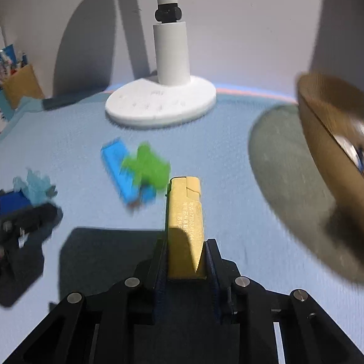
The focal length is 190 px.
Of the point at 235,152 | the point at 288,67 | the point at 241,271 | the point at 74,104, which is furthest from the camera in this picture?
the point at 74,104

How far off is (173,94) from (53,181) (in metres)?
0.182

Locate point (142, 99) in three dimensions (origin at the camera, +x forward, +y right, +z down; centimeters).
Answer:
(23.6, -5.2, -11.1)

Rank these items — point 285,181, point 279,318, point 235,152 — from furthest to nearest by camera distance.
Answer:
point 235,152
point 285,181
point 279,318

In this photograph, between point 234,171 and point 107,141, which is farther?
point 107,141

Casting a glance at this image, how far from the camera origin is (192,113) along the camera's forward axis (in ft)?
0.691

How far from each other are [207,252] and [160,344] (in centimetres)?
6.6

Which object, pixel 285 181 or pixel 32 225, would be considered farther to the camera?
pixel 285 181

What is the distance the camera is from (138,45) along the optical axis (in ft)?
0.922

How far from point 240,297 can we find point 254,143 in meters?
0.162

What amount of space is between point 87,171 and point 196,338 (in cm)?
17.5

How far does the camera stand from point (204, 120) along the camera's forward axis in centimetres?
21.9

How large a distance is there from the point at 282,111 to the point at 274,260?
19.9cm

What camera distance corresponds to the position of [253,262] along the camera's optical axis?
0.378 feet

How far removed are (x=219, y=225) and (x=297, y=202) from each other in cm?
7.2

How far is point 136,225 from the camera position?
0.457 ft

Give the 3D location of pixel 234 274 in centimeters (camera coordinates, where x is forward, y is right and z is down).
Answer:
(8.0, 2.4, 4.3)

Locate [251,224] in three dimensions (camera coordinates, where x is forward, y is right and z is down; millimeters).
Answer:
(134, 51, 31)

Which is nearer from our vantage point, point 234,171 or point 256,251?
point 256,251

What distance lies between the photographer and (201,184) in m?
0.160

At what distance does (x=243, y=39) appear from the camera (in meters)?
0.237

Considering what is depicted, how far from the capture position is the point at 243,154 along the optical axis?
0.180 meters

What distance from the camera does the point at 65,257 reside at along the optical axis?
123 mm
